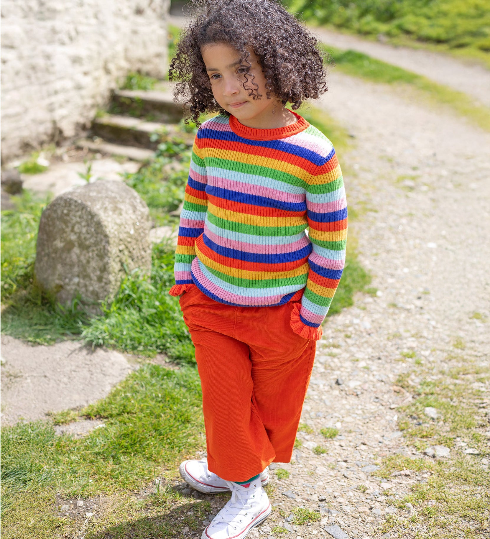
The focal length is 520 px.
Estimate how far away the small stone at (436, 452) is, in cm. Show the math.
Edge pixels: (423, 451), (450, 451)
Real size ≈ 12.0 cm
Size in pixels = 450 − 423 = 27 px
Depth = focal length × real size ÷ size in pixels = 520 × 12.0 ÷ 27 = 231.1 cm
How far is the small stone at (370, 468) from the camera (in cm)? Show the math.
Edge pixels: (361, 469), (380, 467)
Real size ≈ 8.6 cm
Size in pixels = √((380 − 361)² + (469 − 467)²) = 19 px
Depth = focal length × real size ÷ size in pixels = 520 × 8.6 ÷ 19 = 235.4 cm
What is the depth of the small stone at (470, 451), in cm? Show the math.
Edge pixels: (462, 450), (479, 451)
Real size ≈ 7.5 cm
Size in pixels = √((479 − 462)² + (451 − 450)²) = 17 px
Depth = focal length × real size ÷ size in pixels = 520 × 7.5 ÷ 17 = 229.4 cm
